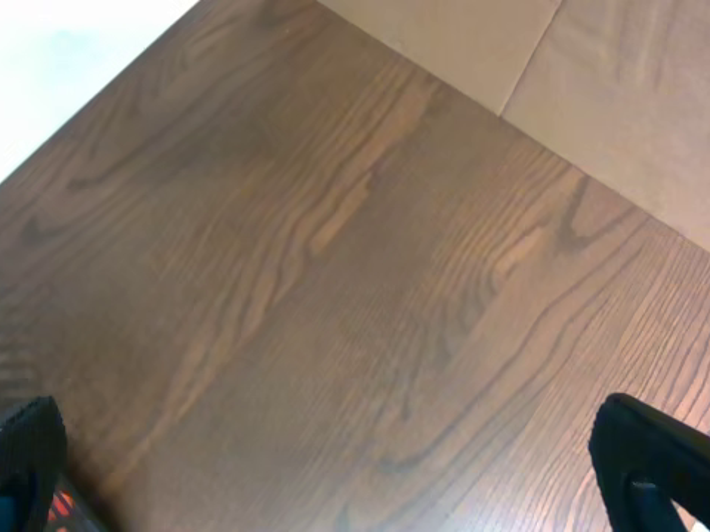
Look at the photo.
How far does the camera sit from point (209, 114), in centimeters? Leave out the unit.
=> 58.4
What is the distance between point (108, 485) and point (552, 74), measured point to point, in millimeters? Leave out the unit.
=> 609
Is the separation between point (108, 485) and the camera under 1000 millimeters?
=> yes
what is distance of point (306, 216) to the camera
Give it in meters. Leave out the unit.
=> 0.549
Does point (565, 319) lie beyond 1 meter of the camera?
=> no
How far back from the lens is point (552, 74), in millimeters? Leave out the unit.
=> 496
